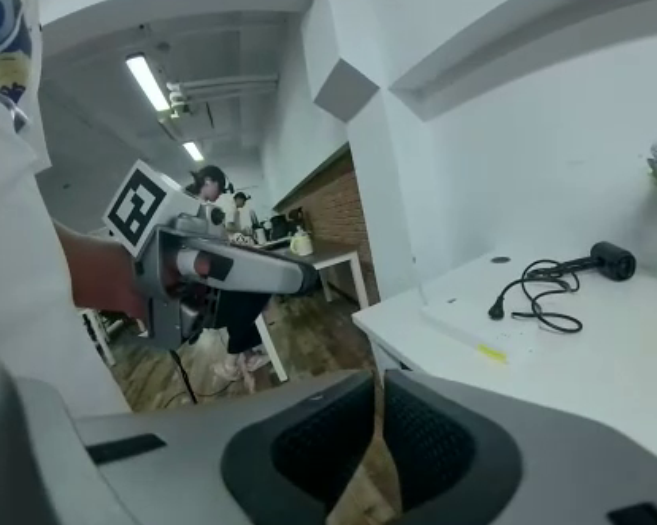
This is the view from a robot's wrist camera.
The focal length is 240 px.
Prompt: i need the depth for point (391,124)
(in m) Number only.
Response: 0.887

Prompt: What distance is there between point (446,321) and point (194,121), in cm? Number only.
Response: 479.7

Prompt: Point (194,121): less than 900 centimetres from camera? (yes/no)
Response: yes

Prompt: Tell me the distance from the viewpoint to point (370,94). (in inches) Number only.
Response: 36.5

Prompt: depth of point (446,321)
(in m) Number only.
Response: 0.400

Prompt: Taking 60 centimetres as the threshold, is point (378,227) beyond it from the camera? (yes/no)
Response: yes

